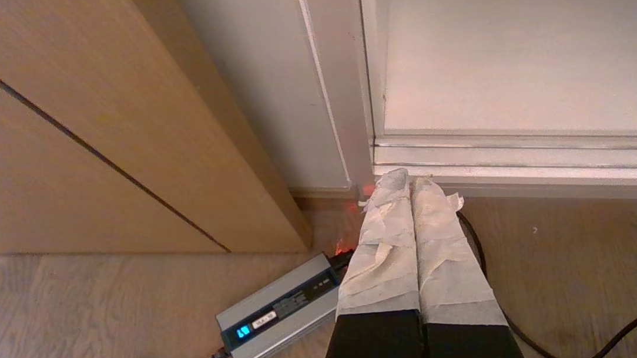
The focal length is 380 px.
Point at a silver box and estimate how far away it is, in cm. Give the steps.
Location: (281, 309)
Edge pixels: (272, 282), (303, 334)
Apparent size = sqrt((303 - 272)^2 + (334 - 282)^2) = 61 px
Actual size ≈ 9.6 cm
Depth = focal length * actual size / apparent size = 380 * 9.6 / 61 = 59.8 cm
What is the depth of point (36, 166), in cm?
40.7
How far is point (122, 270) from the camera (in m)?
0.686
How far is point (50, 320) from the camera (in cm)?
65.5
